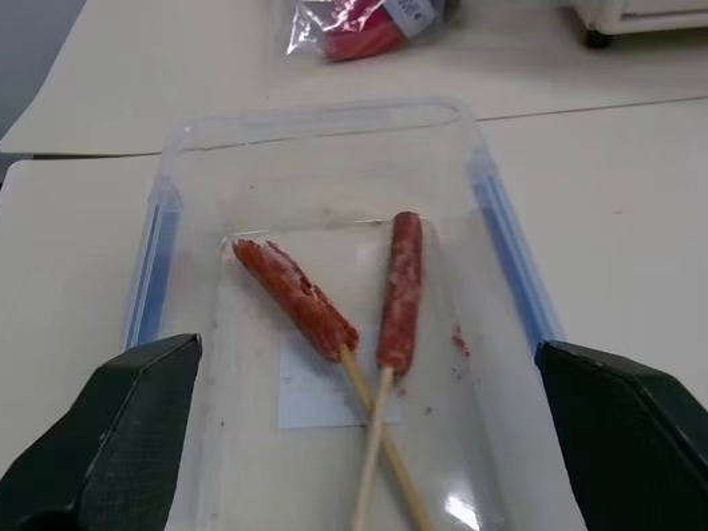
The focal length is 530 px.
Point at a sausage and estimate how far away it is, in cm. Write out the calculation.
Pixel: (301, 300)
Edges: (281, 307), (310, 282)
Size in pixels = √((310 − 281)² + (307 − 282)²) = 38 px
Physical size ≈ 1.8 cm
Depth = focal length × physical size ÷ size in pixels = 530 × 1.8 ÷ 38 = 25.1 cm
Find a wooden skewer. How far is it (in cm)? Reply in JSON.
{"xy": [408, 491], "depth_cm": 19.2}
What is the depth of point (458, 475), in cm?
19.5
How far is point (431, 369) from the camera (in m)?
0.223
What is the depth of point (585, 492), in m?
0.081
